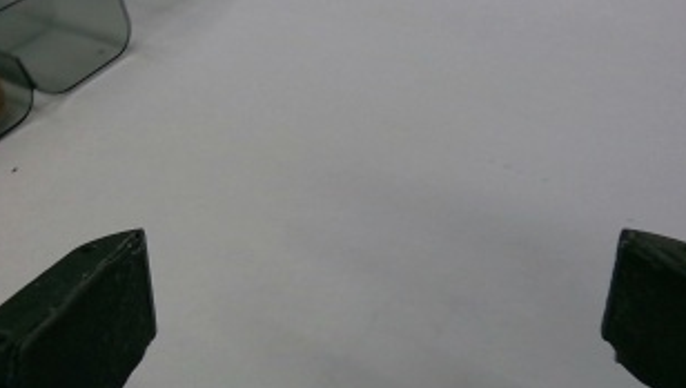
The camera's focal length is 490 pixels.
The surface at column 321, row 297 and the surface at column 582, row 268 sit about 0.08 meters from each other.
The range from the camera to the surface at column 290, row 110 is 0.21 meters.
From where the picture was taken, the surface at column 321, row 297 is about 0.15 meters away.
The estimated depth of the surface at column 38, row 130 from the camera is 0.21 meters.
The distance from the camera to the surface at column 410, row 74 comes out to 0.22 meters.
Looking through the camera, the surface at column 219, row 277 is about 0.15 meters away.
